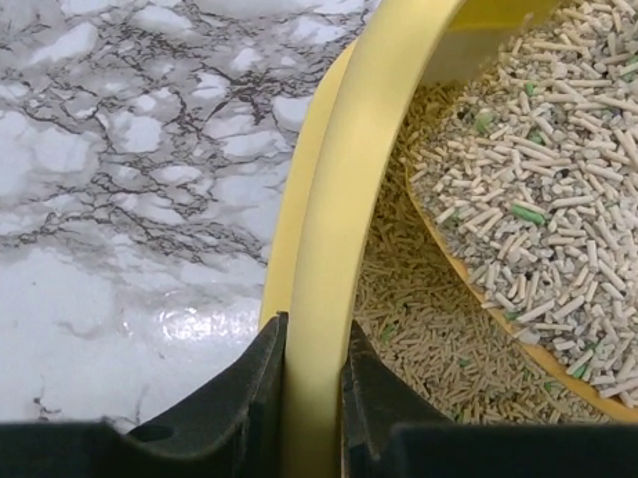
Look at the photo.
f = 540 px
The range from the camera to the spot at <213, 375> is 26.2 centimeters.
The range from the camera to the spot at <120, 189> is 28.9 centimeters.
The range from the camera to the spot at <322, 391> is 10.6 centimeters.
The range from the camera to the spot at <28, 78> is 31.0 centimeters.
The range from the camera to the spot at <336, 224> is 11.7 centimeters.
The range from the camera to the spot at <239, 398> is 8.9 centimeters.
